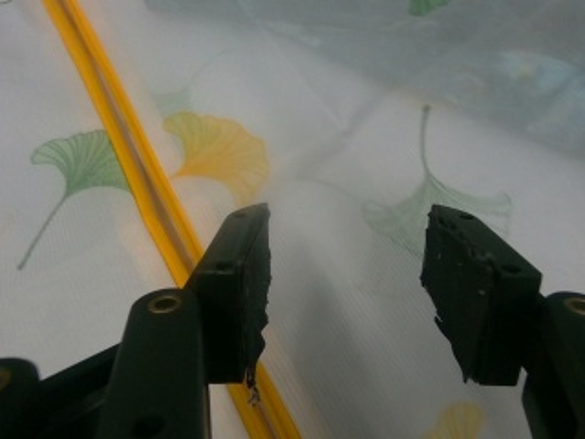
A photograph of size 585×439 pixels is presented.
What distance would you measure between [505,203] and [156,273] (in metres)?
0.135

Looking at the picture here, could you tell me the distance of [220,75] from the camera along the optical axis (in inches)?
7.19

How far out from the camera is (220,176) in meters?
0.159

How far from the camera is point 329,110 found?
0.568ft

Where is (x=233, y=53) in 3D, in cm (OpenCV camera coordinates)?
(-2.8, -7.8, 18.9)

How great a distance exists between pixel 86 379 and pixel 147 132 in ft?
0.414

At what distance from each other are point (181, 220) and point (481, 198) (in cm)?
11.7

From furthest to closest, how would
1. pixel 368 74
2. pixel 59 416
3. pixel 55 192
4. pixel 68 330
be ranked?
pixel 368 74, pixel 55 192, pixel 68 330, pixel 59 416

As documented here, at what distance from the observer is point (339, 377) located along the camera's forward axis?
126 millimetres

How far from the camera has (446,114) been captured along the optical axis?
17.3cm

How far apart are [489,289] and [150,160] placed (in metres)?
0.136

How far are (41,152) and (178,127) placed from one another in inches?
2.18

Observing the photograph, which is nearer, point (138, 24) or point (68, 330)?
point (68, 330)

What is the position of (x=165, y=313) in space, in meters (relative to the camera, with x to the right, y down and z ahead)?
(-0.020, 0.015, 0.065)

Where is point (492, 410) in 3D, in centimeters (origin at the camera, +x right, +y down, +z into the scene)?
(6.3, 6.0, 12.2)

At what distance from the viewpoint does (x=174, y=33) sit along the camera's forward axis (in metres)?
0.194

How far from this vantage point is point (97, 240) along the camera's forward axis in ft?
0.483

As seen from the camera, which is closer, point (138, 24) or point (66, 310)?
point (66, 310)

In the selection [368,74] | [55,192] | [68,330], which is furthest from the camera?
[368,74]

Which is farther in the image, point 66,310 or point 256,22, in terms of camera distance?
point 256,22

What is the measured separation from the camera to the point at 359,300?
0.137 meters

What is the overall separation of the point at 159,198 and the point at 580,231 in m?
0.163

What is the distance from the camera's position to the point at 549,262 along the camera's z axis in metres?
0.143
